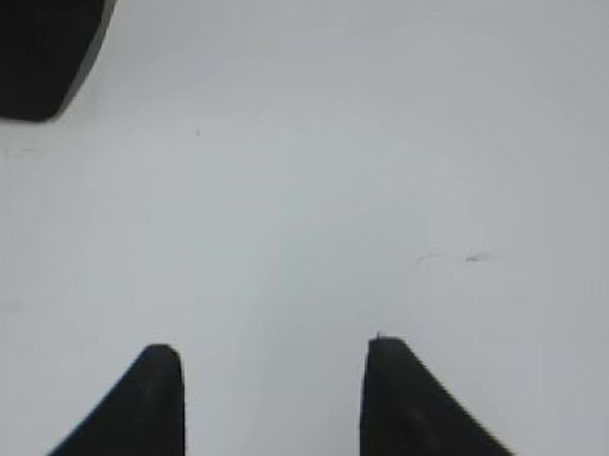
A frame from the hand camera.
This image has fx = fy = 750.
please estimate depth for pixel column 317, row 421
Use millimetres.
That's 337 millimetres.
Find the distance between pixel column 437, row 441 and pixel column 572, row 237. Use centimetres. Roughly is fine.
Around 34 centimetres.
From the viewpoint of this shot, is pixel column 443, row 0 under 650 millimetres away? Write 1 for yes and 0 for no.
1
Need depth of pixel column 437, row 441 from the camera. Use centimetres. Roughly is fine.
About 9 centimetres from the camera.
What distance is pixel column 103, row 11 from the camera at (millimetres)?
It's 484 millimetres away.
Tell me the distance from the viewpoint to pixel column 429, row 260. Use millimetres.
It's about 392 millimetres away.
